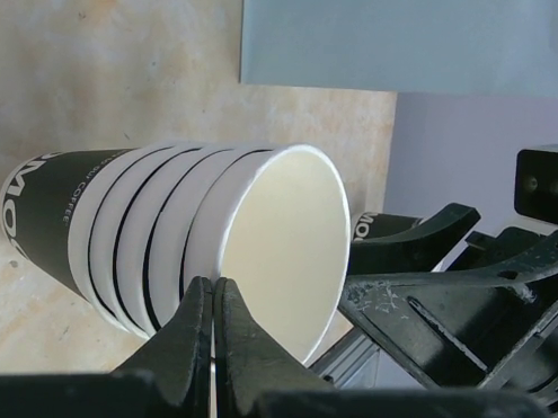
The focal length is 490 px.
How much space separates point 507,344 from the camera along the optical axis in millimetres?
236

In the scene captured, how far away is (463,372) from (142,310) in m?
0.16

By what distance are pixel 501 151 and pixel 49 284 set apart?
2.231ft

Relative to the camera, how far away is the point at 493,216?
2.613ft

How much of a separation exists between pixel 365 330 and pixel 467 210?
4.89 inches

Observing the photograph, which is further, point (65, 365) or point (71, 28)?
point (65, 365)

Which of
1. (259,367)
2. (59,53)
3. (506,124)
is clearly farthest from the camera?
(506,124)

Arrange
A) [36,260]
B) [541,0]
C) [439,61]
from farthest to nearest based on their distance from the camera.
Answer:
[439,61] > [541,0] > [36,260]

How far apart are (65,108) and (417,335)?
239 mm

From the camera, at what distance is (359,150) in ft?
2.25

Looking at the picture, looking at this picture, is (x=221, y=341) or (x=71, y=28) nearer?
(x=221, y=341)

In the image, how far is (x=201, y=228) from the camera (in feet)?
0.50

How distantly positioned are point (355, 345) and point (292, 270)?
26.37 inches

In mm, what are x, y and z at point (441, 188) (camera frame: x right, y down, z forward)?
(258, -32, 829)

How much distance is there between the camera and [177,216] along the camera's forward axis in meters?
0.16

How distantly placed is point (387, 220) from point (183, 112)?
1.271 feet

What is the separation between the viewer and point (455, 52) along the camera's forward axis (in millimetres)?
339

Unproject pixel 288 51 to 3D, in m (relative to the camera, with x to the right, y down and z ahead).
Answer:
(0.006, -0.128, 0.404)

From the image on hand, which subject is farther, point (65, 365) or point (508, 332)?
point (65, 365)

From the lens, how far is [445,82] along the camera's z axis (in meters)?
0.35

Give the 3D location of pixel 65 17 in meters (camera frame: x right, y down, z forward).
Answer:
(-0.128, -0.115, 0.280)

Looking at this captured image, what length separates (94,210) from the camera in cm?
18.8

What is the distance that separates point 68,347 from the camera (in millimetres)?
328
